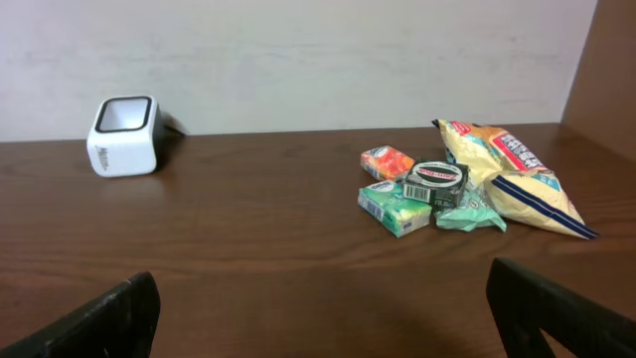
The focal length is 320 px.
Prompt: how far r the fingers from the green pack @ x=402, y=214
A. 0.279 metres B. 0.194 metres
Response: A.

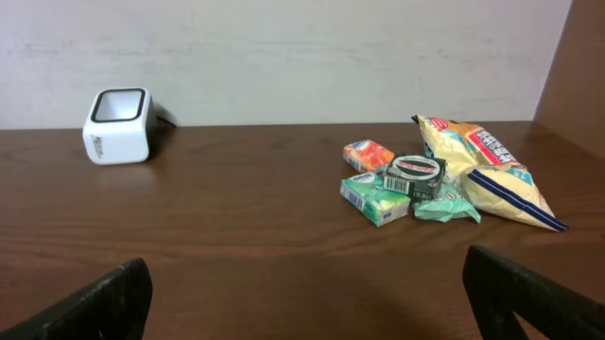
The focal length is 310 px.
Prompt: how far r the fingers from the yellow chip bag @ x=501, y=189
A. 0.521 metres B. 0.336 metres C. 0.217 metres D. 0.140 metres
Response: B.

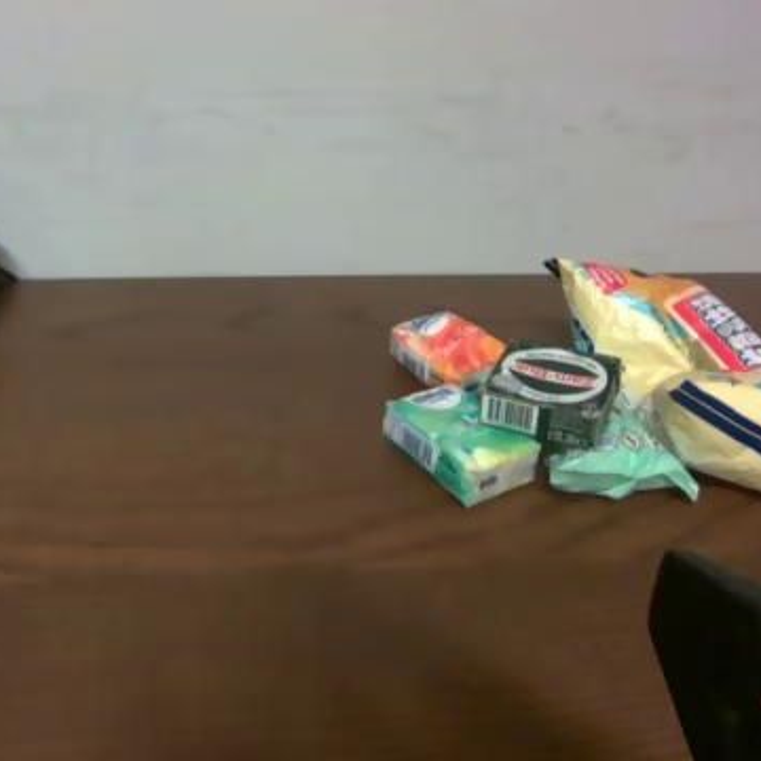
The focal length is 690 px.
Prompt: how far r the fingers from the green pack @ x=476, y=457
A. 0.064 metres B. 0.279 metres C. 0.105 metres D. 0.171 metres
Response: B.

